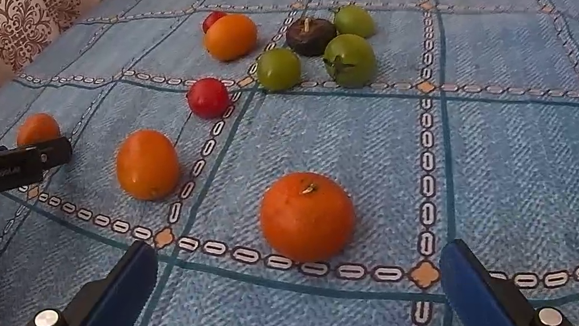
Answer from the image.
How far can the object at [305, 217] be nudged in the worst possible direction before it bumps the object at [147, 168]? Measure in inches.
2.3 in
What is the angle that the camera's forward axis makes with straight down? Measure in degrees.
43°
